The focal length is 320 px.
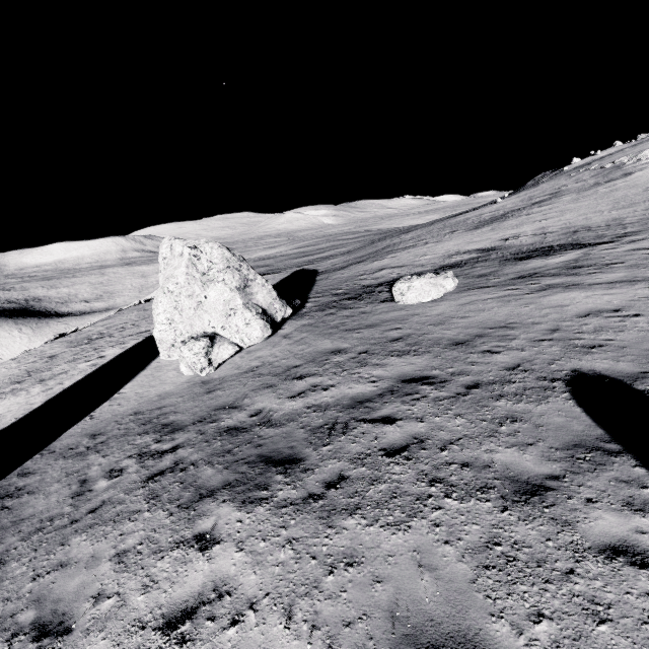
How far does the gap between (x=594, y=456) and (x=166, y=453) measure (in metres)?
9.40

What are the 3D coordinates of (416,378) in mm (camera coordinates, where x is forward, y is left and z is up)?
(8758, -2477, -1464)

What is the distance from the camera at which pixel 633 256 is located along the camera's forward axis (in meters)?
14.4

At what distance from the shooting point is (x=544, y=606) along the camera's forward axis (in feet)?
11.6

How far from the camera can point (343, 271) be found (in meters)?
32.5

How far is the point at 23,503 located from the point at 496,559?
38.3 feet

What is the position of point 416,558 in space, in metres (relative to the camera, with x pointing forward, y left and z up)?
(4.31, -1.22, -3.11)

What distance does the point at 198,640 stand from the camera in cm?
407

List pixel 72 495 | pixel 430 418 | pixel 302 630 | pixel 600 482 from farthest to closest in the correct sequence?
1. pixel 72 495
2. pixel 430 418
3. pixel 600 482
4. pixel 302 630

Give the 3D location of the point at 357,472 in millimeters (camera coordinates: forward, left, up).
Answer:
(5965, -606, -2712)

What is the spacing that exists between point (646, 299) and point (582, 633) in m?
11.0

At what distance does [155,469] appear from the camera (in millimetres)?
8195

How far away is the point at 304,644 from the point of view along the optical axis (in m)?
3.69

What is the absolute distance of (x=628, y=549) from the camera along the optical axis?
3896mm

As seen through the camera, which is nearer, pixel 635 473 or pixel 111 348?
pixel 635 473

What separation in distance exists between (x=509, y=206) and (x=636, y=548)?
43918 millimetres

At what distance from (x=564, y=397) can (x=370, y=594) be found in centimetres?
549

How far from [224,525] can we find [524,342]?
888 cm

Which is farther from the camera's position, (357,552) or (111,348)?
(111,348)

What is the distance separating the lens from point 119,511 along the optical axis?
23.1 feet

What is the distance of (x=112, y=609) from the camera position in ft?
15.8

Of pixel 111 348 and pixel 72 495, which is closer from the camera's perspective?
pixel 72 495

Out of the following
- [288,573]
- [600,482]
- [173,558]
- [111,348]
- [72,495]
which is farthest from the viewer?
[111,348]
